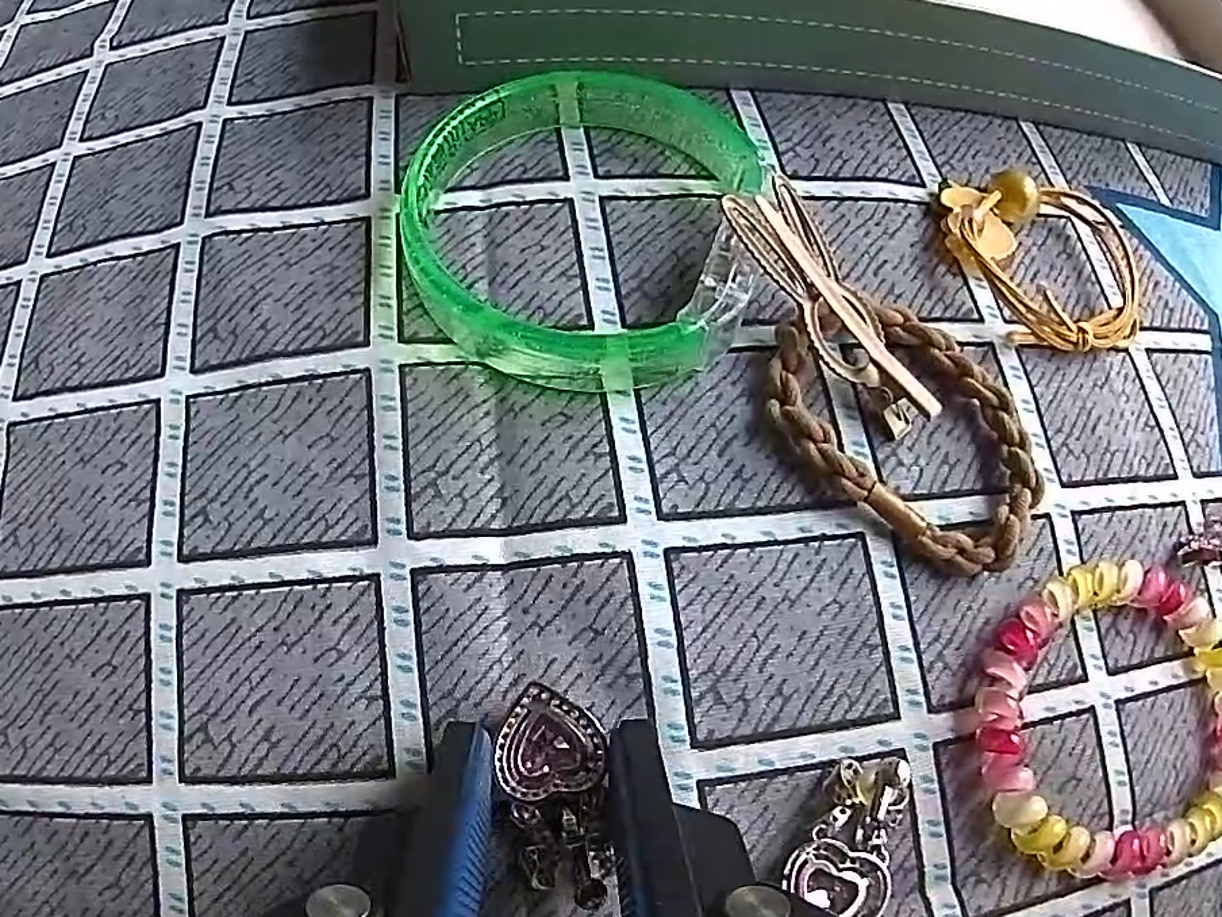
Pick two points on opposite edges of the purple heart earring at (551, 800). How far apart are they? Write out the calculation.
Real size ≈ 3.2 cm
Opposite edges: (550, 687), (553, 886)
Apparent size = √((553 - 550)² + (886 - 687)²) = 199 px
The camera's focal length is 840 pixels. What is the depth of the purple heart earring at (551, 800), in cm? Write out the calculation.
Depth = focal length · real size / apparent size = 840 · 3.2 / 199 = 13.5 cm
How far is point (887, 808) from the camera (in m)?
0.126
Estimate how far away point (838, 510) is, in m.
0.144
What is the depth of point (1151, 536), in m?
0.144
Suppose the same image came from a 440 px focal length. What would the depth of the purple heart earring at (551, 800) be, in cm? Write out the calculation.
Depth = focal length · real size / apparent size = 440 · 3.2 / 199 = 7.1 cm
